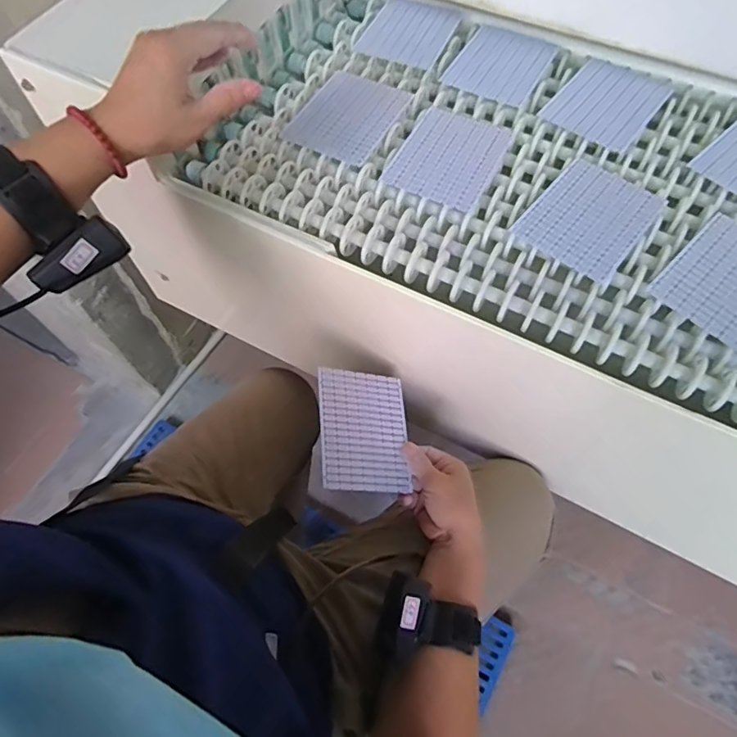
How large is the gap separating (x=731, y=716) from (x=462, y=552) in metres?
1.105

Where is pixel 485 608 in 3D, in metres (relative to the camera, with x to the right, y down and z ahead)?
(0.129, 0.267, 0.589)

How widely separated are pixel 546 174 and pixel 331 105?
25.3 centimetres

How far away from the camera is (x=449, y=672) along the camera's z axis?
43.6 centimetres

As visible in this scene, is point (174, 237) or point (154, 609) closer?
point (154, 609)

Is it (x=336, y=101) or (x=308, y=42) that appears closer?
(x=336, y=101)

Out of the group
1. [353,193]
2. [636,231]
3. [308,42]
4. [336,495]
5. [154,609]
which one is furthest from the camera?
[336,495]

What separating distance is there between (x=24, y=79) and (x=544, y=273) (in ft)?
1.796

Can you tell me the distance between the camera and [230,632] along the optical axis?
309 mm

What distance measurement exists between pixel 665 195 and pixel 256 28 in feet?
1.572

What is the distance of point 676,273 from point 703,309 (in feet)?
0.133

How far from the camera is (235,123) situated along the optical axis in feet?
1.990

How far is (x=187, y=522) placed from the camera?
45.9 centimetres

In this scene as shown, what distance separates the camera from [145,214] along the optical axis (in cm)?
73.4

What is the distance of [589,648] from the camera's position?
44.56 inches

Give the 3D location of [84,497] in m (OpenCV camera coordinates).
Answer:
(-0.286, 0.130, 0.534)

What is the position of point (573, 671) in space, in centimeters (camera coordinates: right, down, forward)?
(43.8, 64.8, 113.5)

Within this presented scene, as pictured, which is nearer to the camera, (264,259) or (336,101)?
(336,101)

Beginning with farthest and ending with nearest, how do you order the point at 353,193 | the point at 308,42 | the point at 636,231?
the point at 308,42, the point at 353,193, the point at 636,231

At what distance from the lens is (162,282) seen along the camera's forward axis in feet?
2.608

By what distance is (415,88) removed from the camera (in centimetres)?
62.6

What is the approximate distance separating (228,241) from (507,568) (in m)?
0.554

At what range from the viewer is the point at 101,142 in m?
0.389
